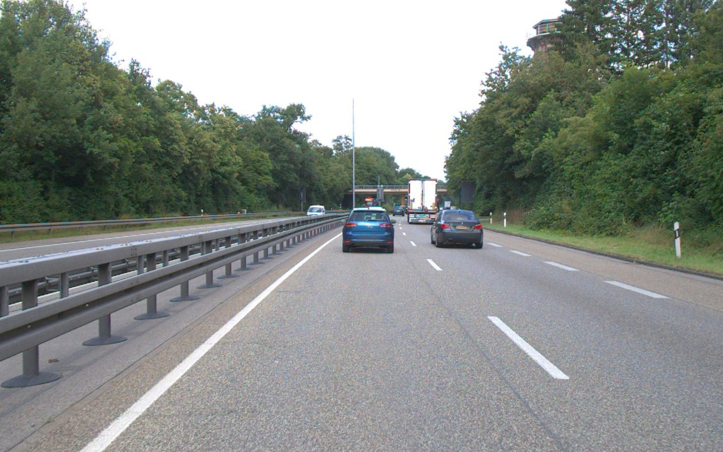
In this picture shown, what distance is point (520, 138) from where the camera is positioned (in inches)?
2183

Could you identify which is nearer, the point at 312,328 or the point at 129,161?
the point at 312,328

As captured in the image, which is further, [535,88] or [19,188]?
[535,88]

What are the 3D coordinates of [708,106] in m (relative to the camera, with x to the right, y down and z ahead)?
(12.07, -3.95, 26.10)

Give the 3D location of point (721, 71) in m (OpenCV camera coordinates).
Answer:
(13.59, -5.57, 28.25)

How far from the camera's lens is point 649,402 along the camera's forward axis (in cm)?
616

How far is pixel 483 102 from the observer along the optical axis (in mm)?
66242

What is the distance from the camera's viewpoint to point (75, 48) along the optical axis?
4872cm

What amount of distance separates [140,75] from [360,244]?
150 ft

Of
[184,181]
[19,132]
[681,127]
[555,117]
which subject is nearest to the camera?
[681,127]

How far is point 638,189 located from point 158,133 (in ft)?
147

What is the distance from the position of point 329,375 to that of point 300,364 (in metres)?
0.57

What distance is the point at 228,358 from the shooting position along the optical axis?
303 inches

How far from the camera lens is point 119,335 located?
30.1 ft

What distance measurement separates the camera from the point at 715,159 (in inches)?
979

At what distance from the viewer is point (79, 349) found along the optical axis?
336 inches

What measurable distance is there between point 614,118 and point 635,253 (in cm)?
1410

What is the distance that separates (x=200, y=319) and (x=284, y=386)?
4009mm

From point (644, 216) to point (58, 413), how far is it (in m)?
30.1

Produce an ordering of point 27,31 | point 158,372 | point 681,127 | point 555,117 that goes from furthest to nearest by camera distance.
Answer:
point 555,117, point 27,31, point 681,127, point 158,372

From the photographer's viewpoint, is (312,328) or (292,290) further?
(292,290)

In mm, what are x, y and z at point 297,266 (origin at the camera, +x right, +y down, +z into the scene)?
(-1614, 970, 19138)

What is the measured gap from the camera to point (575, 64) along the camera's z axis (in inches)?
2276
